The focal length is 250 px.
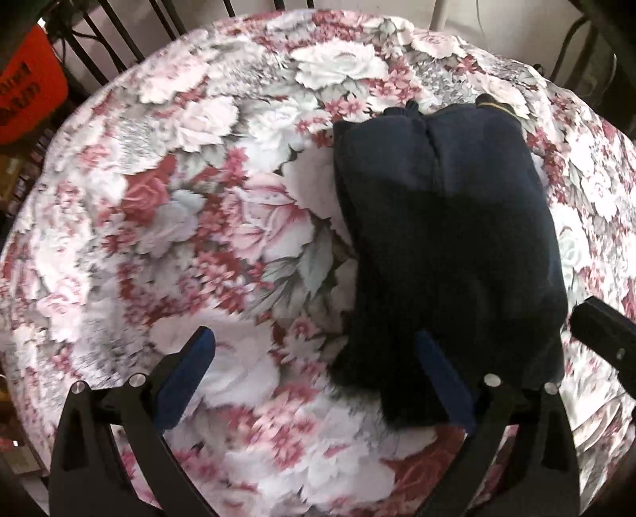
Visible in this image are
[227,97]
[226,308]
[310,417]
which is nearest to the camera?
[310,417]

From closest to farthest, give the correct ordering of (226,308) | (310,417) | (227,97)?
1. (310,417)
2. (226,308)
3. (227,97)

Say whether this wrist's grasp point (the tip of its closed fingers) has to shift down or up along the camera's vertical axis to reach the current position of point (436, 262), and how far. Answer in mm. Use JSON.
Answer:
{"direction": "up", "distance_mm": 34}

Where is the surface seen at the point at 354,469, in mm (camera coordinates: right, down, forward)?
(27, 138, 117)

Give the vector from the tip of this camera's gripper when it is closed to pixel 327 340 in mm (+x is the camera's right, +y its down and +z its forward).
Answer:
(9, 18, 28)

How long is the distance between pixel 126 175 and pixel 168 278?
0.400 feet

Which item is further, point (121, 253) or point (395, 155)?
point (121, 253)

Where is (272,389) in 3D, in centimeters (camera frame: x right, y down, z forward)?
(-2.6, 7.8, 13.4)

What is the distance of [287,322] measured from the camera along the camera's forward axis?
0.524 feet

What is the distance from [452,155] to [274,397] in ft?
0.623

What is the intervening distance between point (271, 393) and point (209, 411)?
1.88 inches

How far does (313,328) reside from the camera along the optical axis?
0.523 ft

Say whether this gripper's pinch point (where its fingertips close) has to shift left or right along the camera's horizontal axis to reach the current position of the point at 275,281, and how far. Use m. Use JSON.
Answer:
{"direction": "left", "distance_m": 0.026}

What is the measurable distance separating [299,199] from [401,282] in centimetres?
9.5

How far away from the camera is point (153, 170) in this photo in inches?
7.12

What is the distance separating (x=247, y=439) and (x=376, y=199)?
0.169 m

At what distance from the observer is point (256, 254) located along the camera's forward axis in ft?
0.555

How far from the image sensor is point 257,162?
0.182 meters

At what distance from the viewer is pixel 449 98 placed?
0.187 meters

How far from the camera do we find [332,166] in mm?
181

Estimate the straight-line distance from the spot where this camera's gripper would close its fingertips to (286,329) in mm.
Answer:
36

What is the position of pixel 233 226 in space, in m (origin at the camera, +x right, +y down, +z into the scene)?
(-0.060, -0.026, 0.174)

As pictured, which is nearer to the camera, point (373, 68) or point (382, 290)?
point (382, 290)

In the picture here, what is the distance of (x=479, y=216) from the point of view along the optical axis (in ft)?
0.378

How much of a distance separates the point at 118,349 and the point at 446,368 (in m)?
0.227

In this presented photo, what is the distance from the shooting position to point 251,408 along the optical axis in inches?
4.98

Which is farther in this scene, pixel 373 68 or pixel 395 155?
pixel 373 68
